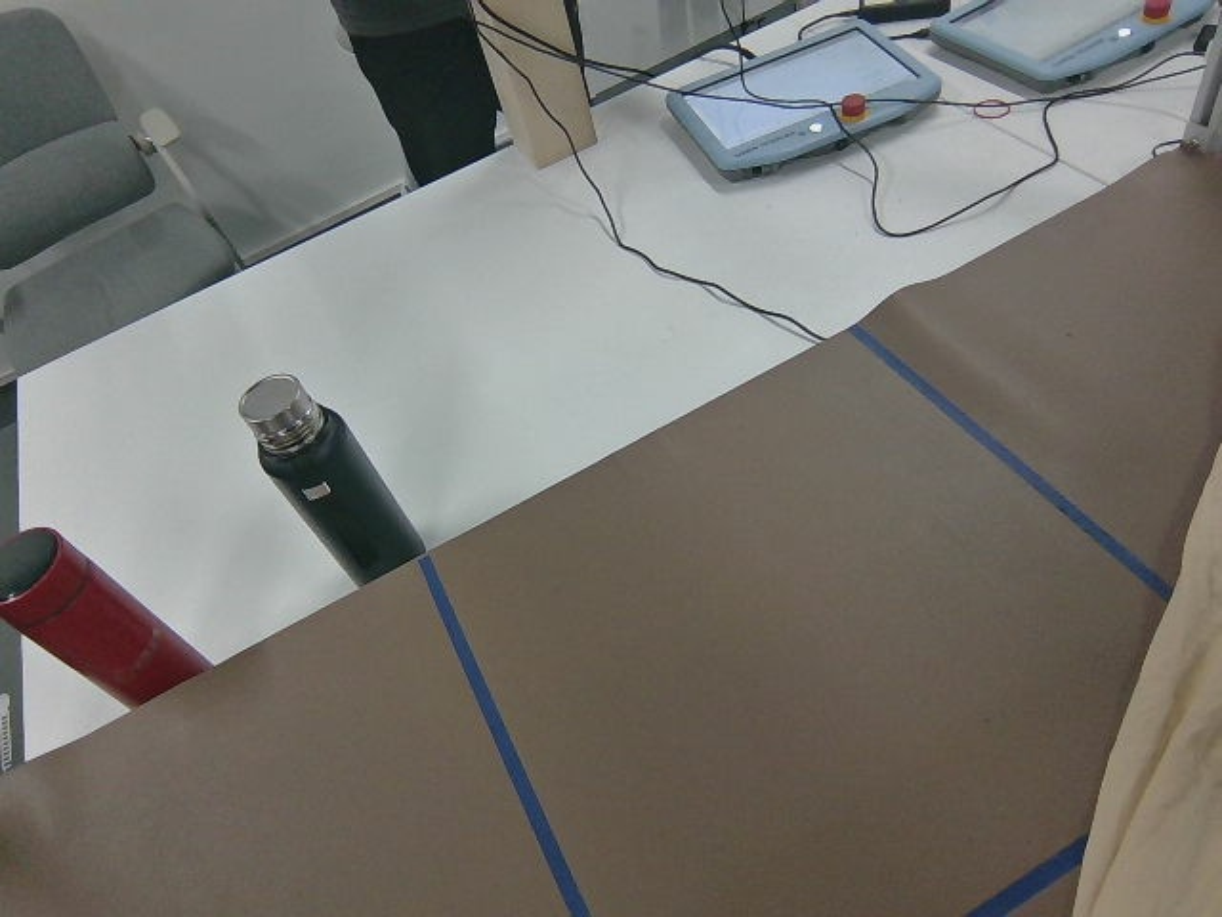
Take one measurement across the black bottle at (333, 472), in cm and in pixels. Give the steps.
Real size ~ 6.5 cm
Edges: (290, 501), (363, 452)
Apparent size = sqrt((363 - 290)**2 + (501 - 452)**2) = 88 px
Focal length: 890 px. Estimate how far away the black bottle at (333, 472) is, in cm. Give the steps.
Depth = focal length * real size / apparent size = 890 * 6.5 / 88 = 65.7 cm
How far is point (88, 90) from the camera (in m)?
1.877
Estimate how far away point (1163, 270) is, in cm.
71.3
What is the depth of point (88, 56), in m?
1.915
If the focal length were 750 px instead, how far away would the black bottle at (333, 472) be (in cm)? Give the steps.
Depth = focal length * real size / apparent size = 750 * 6.5 / 88 = 55.4 cm
